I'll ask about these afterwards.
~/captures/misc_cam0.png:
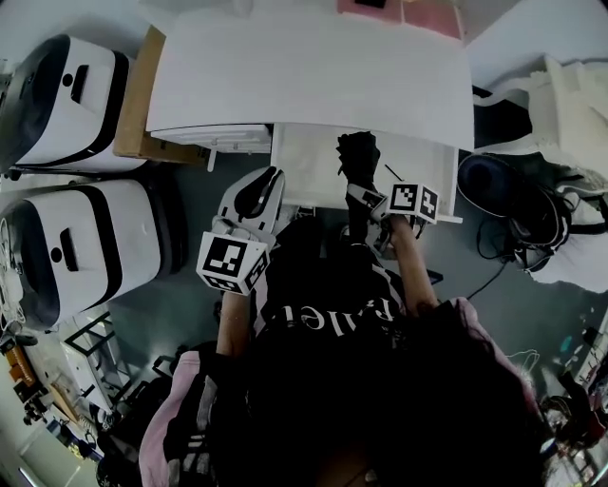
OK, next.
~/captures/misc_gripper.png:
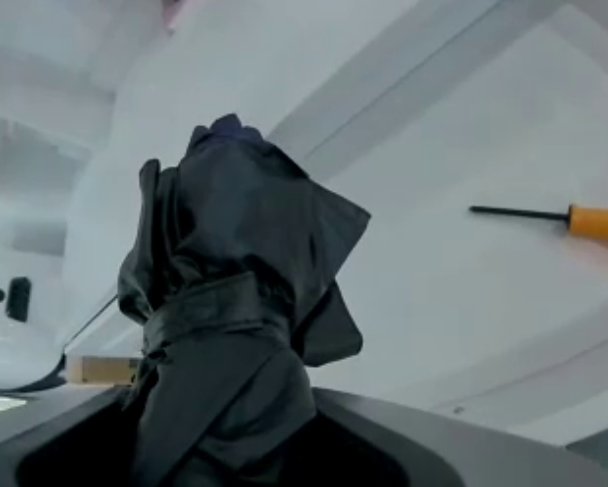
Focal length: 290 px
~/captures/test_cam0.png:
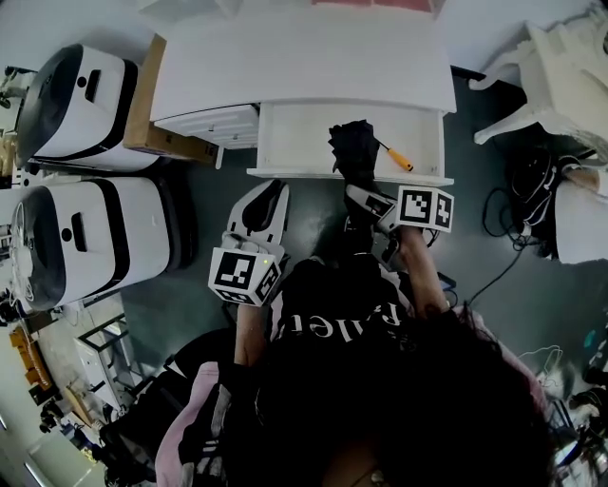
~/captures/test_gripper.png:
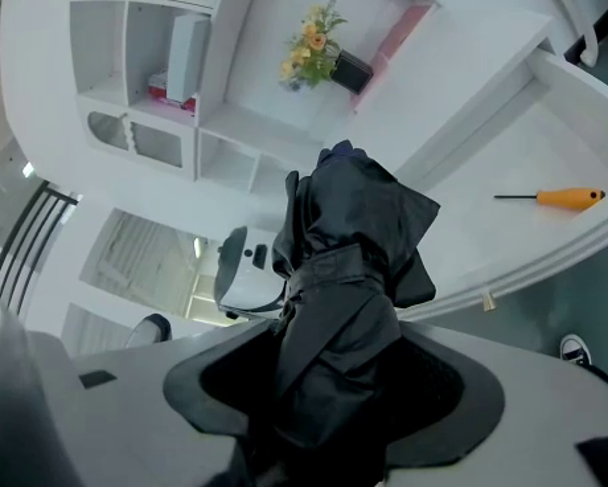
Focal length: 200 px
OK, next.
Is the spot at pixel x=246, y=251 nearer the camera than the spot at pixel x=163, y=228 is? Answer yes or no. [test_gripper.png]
Yes

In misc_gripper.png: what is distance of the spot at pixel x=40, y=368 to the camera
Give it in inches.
Approx. 26.6 inches

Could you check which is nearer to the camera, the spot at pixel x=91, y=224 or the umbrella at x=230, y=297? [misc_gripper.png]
The umbrella at x=230, y=297

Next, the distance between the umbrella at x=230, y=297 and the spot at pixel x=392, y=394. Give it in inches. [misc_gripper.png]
Approx. 8.3 inches

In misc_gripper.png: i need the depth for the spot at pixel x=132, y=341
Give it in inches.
Approx. 19.9 inches

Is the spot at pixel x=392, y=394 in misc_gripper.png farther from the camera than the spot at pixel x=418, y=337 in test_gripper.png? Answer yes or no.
Yes

